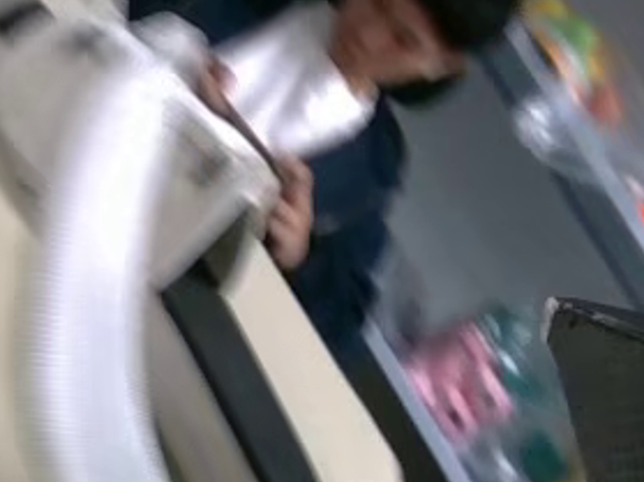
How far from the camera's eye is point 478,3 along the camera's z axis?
3.979ft

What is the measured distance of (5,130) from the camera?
1.041 ft

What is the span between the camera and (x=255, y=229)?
14.61 inches

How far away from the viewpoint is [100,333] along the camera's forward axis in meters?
0.114

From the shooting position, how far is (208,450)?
30.6 cm

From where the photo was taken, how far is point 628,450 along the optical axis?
93mm

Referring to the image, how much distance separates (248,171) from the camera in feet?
1.102

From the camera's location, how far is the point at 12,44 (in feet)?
1.051

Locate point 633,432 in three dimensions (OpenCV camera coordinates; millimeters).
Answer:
(29, 18, 91)

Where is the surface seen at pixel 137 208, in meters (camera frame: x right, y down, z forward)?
(-0.026, -0.005, 0.128)

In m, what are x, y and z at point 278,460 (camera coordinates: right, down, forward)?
(-0.016, 0.082, 0.340)

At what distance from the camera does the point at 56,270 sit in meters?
0.106
